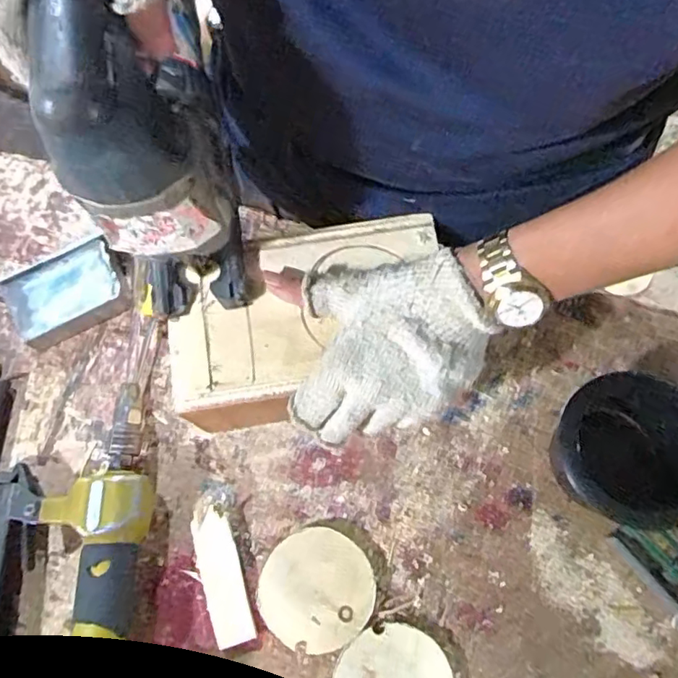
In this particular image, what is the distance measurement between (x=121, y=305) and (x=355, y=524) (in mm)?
270

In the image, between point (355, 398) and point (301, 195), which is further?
point (301, 195)

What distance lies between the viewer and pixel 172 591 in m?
0.410

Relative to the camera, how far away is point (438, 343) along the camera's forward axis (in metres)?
0.342

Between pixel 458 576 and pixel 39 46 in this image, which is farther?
pixel 458 576

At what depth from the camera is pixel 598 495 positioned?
0.364 m

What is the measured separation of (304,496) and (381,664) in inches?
4.89

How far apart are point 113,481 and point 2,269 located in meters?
0.240

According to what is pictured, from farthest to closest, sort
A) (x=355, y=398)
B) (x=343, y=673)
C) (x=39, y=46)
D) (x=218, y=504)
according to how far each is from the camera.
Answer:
(x=218, y=504), (x=343, y=673), (x=355, y=398), (x=39, y=46)

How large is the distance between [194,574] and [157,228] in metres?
0.260

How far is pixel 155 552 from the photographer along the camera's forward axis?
1.378 feet

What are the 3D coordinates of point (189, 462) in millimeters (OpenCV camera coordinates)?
(-118, 98, 443)

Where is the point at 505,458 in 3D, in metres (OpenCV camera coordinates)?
(0.129, 0.092, 0.434)

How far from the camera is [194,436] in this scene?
44.8 centimetres

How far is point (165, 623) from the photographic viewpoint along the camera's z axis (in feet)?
1.316

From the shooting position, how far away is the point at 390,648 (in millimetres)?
385

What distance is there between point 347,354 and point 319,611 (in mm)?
191

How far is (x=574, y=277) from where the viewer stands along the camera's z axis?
307 mm

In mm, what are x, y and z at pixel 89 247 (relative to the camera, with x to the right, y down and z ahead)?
(-210, -77, 473)

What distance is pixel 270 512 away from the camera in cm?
42.9

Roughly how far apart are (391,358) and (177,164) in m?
0.161

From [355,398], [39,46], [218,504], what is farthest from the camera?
[218,504]

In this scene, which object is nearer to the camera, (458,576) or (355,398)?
(355,398)
